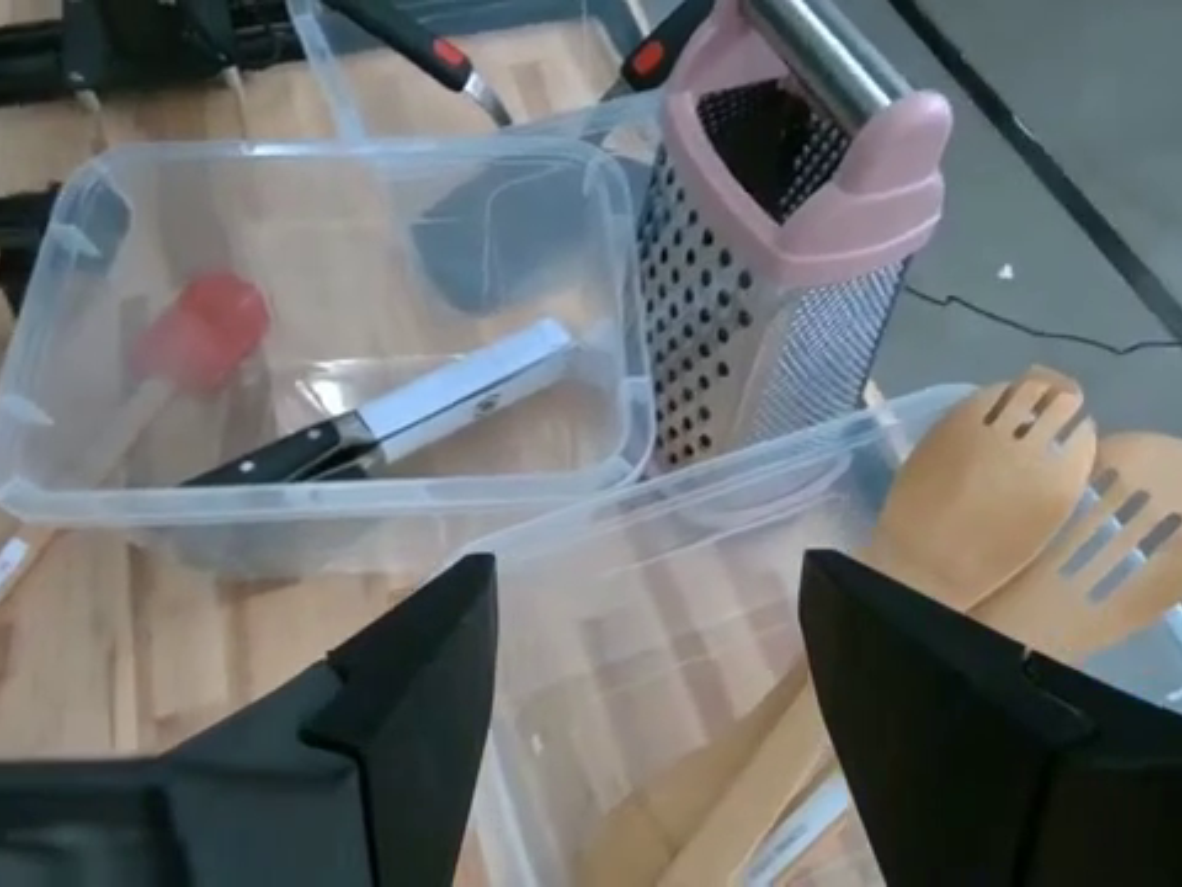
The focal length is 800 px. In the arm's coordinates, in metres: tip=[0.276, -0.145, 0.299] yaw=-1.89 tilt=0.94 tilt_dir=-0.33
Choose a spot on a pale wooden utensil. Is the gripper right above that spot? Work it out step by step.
Pale wooden utensil: at (991, 481)
Where the gripper would land: (590, 846)
Offset right in the image ≈ 0.147 m
Offset up in the image ≈ 0.109 m
Image right, in the arm's axes = (cos(yaw), sin(yaw)) = (cos(-1.89), sin(-1.89)) = (-0.314, -0.949)
Image up, in the arm's axes = (-sin(yaw), cos(yaw)) = (0.949, -0.314)
Move = offset right × image right + offset up × image up = 0.147 × (-0.314, -0.949) + 0.109 × (0.949, -0.314) = (0.057, -0.174) m
Goal = tip + move = (0.276, -0.145) + (0.057, -0.174) = (0.333, -0.319) m
Length of the move = √(0.057² + (-0.174)²) = 0.183 m
Lined up (within 0.02 m)? 0.183 ≥ 0.02, so no
